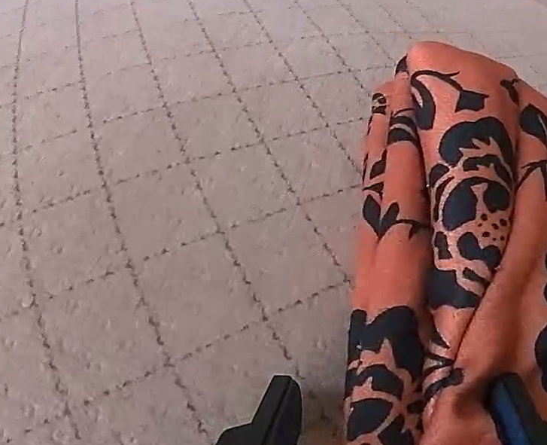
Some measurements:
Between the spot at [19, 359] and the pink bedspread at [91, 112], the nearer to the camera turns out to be the spot at [19, 359].
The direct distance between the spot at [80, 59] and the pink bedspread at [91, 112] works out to 1.8 inches.
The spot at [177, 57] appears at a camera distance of 8.6 inches.
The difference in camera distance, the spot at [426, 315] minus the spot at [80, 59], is -3.3 inches.
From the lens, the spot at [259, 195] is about 6.8 inches away.
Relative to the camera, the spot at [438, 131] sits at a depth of 6.5 inches.
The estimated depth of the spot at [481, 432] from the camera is 3.6 inches.
